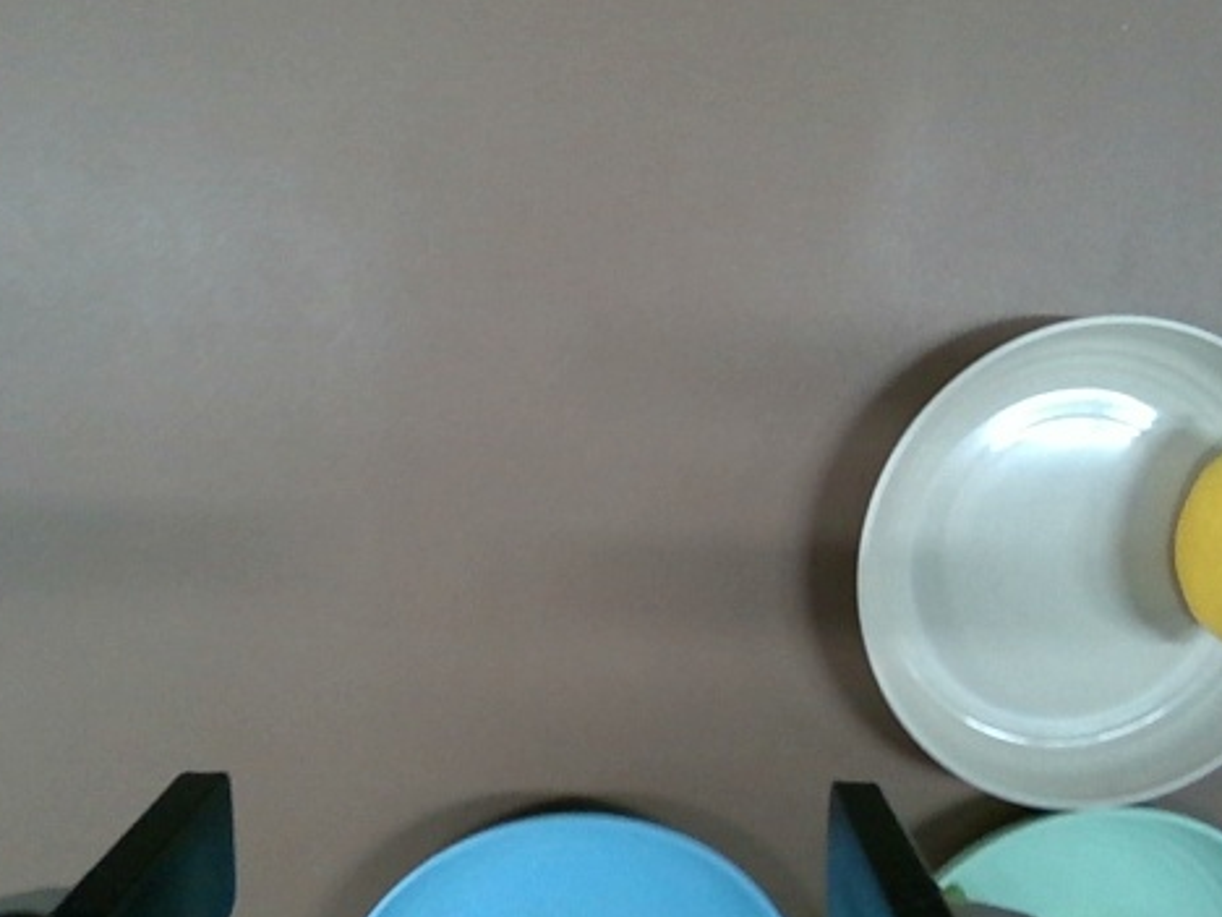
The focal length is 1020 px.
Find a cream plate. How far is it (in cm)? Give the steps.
Pixel: (1037, 651)
Endpoints: (1071, 805), (1100, 317)
Apparent size = sqrt((1100 - 1071)^2 + (805 - 317)^2) = 489 px
Physical size: about 19.7 cm
Depth = focal length * physical size / apparent size = 1020 * 19.7 / 489 = 41.1 cm
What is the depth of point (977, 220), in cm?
39.8
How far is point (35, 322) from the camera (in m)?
0.378
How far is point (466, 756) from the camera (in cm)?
41.2
